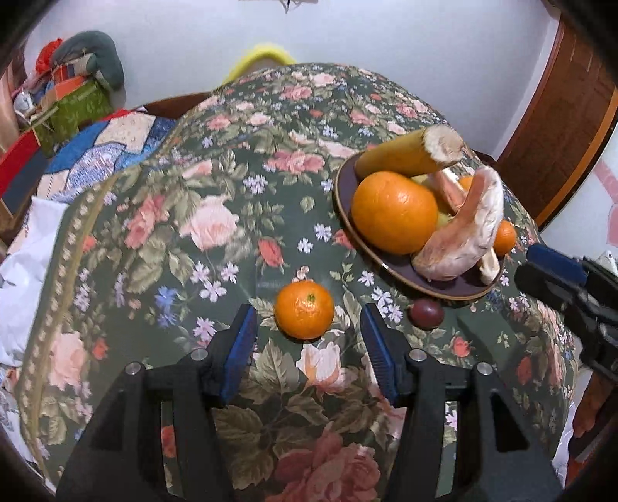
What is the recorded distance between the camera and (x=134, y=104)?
962 mm

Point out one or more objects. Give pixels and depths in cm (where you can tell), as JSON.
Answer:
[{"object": "green floral cloth", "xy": [193, 216], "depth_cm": 15.9}, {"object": "patchwork quilt", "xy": [97, 155]}, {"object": "small mandarin", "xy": [505, 239], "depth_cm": 17.0}, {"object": "dark plum-like fruit", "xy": [426, 314], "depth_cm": 14.5}, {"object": "dark plate", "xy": [344, 216], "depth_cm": 18.3}, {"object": "cut banana", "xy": [410, 156], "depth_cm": 15.1}]

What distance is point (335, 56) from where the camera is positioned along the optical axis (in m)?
1.02

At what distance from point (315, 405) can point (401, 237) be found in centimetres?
11.7

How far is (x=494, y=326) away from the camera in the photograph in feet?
0.50

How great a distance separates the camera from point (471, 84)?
1.13m

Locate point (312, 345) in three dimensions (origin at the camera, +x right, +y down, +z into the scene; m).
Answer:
(0.002, 0.057, 0.133)

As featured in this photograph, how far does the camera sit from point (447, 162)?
0.14 metres

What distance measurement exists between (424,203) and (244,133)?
0.944 feet

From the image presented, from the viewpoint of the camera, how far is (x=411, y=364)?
0.07 metres

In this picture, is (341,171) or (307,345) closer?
(307,345)

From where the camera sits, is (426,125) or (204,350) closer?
(204,350)

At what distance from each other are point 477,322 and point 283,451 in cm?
17.3

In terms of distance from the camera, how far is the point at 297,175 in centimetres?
22.2

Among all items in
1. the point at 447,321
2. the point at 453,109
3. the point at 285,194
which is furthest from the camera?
the point at 453,109

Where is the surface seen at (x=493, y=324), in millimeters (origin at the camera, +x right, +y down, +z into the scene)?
(161, 66, 154)

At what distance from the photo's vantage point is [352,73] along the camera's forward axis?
0.47 meters

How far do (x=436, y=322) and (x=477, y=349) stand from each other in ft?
0.16
